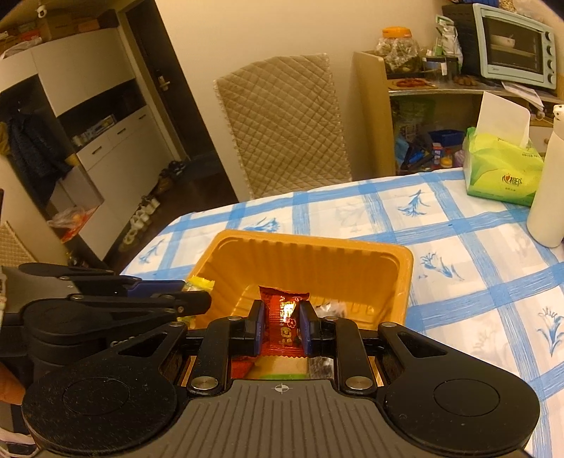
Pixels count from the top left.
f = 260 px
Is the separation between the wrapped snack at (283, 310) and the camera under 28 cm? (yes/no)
yes

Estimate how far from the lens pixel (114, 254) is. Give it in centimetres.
188 cm.

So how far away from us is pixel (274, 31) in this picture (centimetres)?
Somewhere near 82 cm.

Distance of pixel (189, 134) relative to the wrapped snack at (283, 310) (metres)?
3.12 m or so.

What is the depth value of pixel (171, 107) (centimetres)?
254 cm from the camera.

